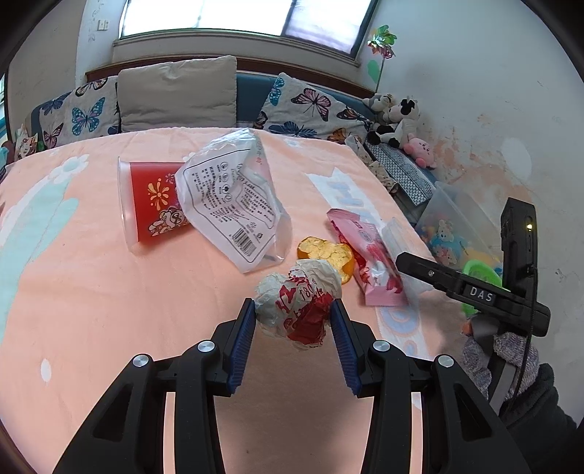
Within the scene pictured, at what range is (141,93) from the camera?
658mm

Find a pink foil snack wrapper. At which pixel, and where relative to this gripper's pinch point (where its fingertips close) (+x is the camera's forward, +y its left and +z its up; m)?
[369, 263], offset (0.088, -0.079, 0.020)

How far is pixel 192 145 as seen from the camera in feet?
1.109

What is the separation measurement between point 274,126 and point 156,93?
0.599 meters

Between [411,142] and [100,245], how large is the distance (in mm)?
1313

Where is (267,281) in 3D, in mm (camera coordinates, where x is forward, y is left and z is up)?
(120, 13, -18)

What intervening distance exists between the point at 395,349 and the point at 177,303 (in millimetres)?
167

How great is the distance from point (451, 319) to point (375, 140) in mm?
1174

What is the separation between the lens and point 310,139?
45.5 cm

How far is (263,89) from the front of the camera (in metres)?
0.908

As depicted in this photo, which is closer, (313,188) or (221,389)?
(221,389)

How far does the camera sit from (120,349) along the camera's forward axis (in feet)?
0.415

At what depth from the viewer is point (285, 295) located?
0.112 m

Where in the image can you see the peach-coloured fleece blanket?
(110, 310)

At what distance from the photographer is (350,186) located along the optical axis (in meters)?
0.375

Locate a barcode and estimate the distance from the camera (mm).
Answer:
[244, 241], 194 mm

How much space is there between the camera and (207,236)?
0.576ft

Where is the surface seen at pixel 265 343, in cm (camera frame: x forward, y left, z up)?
(17.0, 2.0, -7.7)

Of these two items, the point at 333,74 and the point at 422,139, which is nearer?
the point at 422,139
